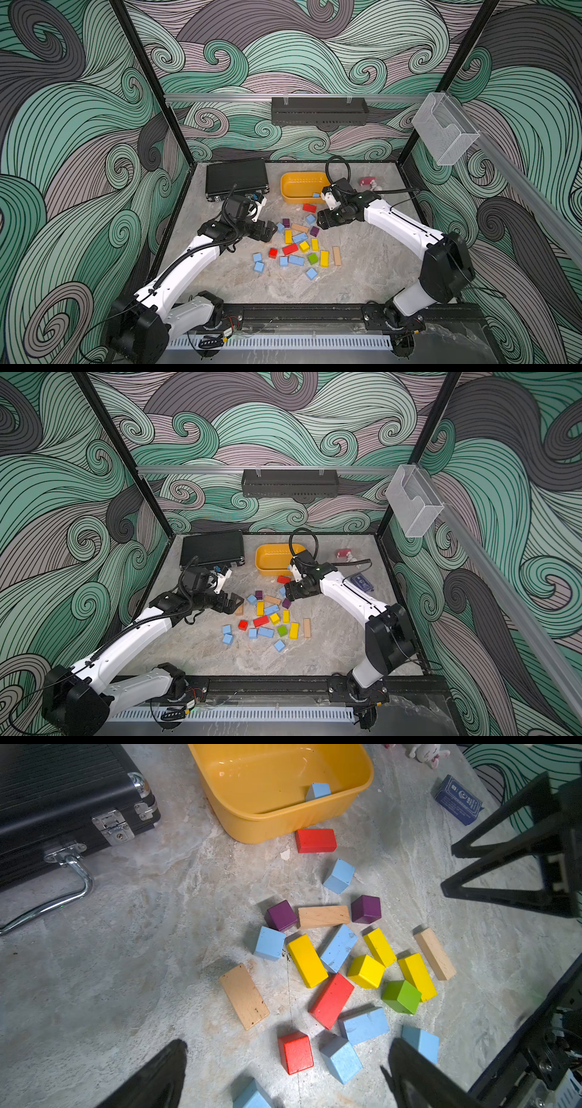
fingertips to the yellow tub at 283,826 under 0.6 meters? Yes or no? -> yes
